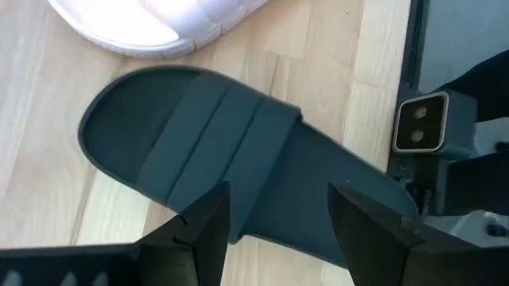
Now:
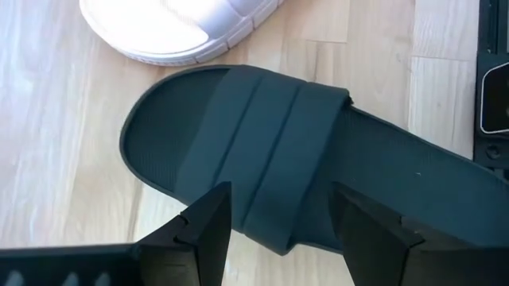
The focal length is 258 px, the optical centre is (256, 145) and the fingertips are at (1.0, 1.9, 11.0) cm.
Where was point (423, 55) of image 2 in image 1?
[361, 80]
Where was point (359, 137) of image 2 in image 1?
[303, 144]
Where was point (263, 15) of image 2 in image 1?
[231, 24]
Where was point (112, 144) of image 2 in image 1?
[65, 128]
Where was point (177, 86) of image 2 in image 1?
[144, 82]
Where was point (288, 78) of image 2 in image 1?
[252, 91]
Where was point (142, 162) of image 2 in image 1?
[103, 153]
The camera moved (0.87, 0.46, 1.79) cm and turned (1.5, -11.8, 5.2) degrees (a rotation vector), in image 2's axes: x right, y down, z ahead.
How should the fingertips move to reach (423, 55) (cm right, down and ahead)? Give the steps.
In image 1: (361, 80)
Lens distortion: small, but the parallax is too slight for a reliable depth
Depth ≈ 18.7 cm
Right of the camera = (x − centre x) × depth / focal length = (423 − 256) × 18.7 / 258 = 12.1 cm
Down from the camera = (y − centre y) × depth / focal length = (55 − 145) × 18.7 / 258 = -6.5 cm
From the fingertips = (right, down, depth) − fingertips = (12.1, -6.5, 18.7) − (1.0, 1.9, 11.0) = (11.1, -8.4, 7.7) cm
Between the fingers? no
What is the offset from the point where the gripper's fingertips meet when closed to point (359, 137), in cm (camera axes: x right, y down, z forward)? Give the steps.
In image 1: (303, 144)
Lens distortion: small
Without the rotation = (303, 144) rotated by (-1.5, 11.8, -5.2) degrees = (361, 144)
Parallax in y = 144 − 137 = 7 px, too small to triangulate
Depth ≈ 16.8 cm
Right of the camera = (x − centre x) × depth / focal length = (359 − 256) × 16.8 / 258 = 6.7 cm
Down from the camera = (y − centre y) × depth / focal length = (137 − 145) × 16.8 / 258 = -0.5 cm
From the fingertips = (right, down, depth) − fingertips = (6.7, -0.5, 16.8) − (1.0, 1.9, 11.0) = (5.7, -2.4, 5.8) cm
Between the fingers? no
